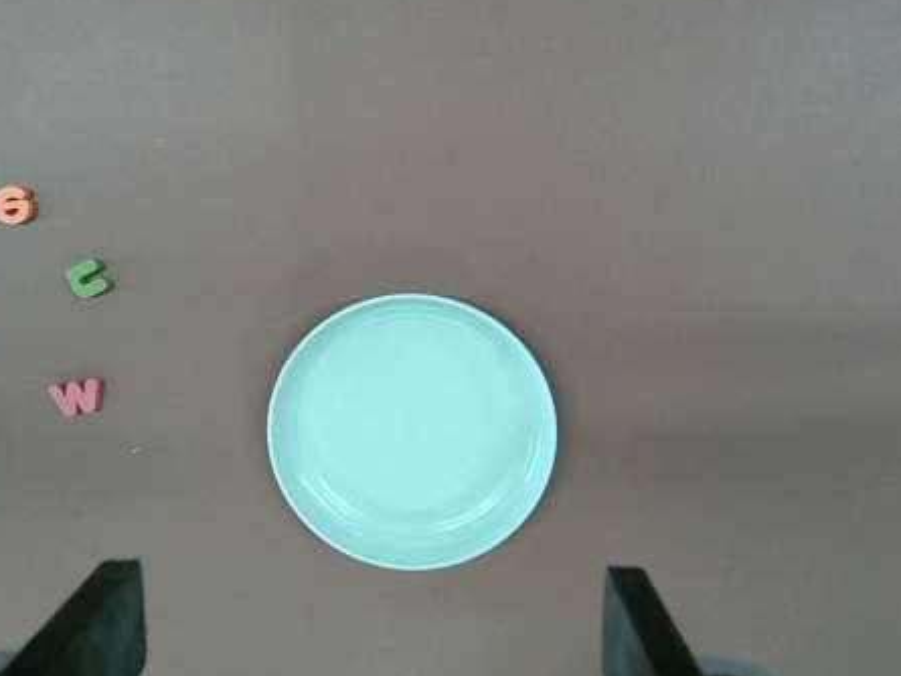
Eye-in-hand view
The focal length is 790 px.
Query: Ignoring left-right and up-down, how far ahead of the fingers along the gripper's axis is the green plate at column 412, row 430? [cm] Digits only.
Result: 38.4
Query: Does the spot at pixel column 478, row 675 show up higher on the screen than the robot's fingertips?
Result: no
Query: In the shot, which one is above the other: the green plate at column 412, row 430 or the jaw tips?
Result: the green plate at column 412, row 430
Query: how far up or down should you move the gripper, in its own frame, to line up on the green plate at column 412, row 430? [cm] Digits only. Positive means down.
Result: 7.8
